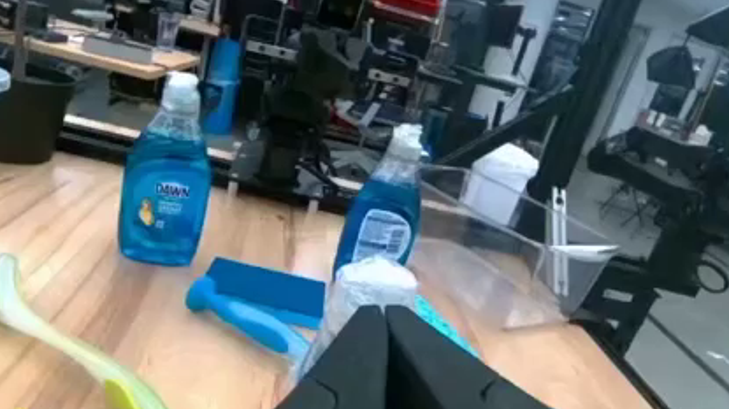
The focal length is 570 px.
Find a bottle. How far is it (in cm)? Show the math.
Pixel: (164, 199)
Edge pixels: (155, 261), (184, 72)
Apparent span = √((184 - 155)² + (261 - 72)²) = 191 px
Physical span ≈ 16.6 cm
Depth = focal length · physical span / apparent span = 570 · 16.6 / 191 = 49.5 cm
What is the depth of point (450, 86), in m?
4.193
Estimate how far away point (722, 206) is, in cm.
79.1
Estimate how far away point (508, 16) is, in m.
4.263
